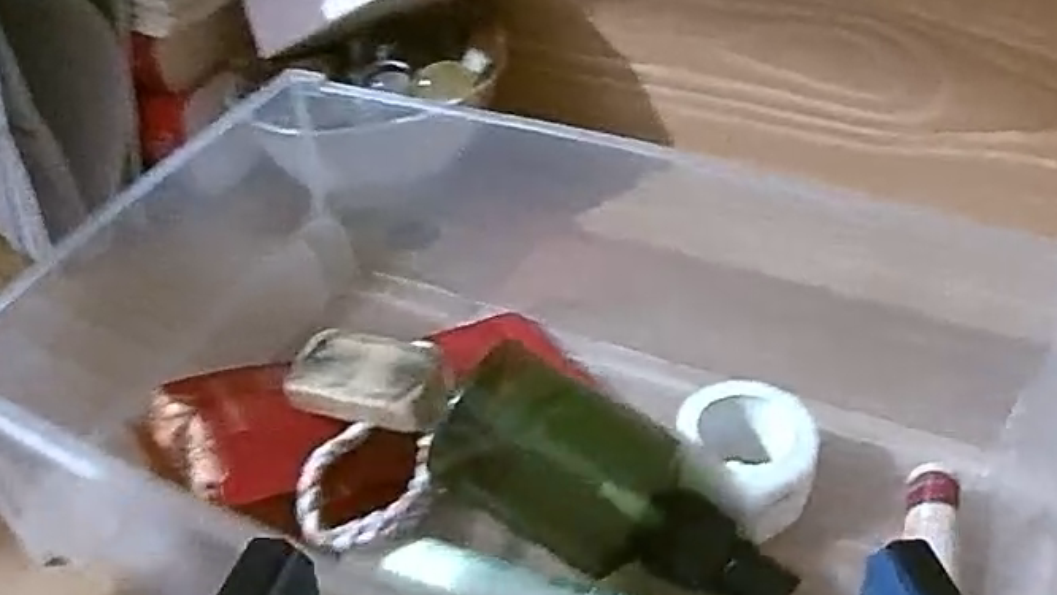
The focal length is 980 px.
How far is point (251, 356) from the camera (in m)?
0.313
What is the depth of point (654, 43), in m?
0.376
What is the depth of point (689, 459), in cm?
23.9
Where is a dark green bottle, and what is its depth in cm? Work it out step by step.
Pixel: (568, 467)
Edges: (452, 402), (789, 594)
Apparent span = sqrt((789 - 452)^2 + (594 - 402)^2) = 388 px
Real span: about 9.4 cm
Distance from the camera = focal length * real span / apparent span = 980 * 9.4 / 388 = 23.7 cm
